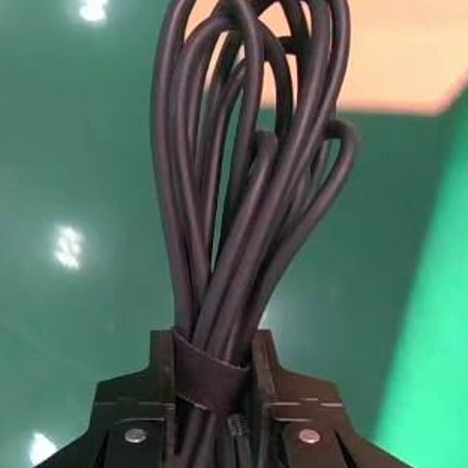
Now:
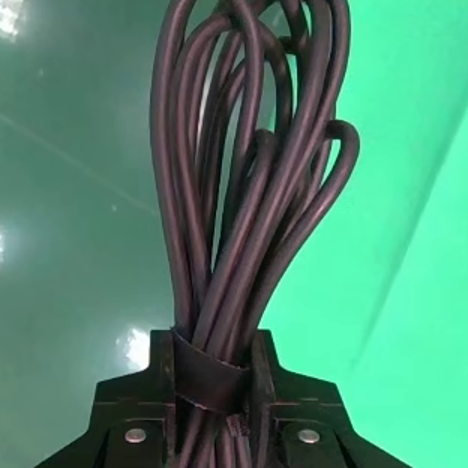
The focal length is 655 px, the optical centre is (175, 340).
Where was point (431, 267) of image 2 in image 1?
out of view
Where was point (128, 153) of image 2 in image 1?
hidden
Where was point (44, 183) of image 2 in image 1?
hidden
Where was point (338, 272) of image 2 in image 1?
out of view
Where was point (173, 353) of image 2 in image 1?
on the gripper
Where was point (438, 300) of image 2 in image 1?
out of view
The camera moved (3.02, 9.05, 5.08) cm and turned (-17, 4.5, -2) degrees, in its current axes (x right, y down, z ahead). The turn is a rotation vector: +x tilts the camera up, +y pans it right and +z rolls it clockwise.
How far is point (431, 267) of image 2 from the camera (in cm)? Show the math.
Same point in image 1: out of view, so can't triangulate
Estimated depth ≈ 36.5 cm
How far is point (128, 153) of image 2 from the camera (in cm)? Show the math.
Same point in image 1: hidden, so can't triangulate
Estimated depth ≈ 50.0 cm
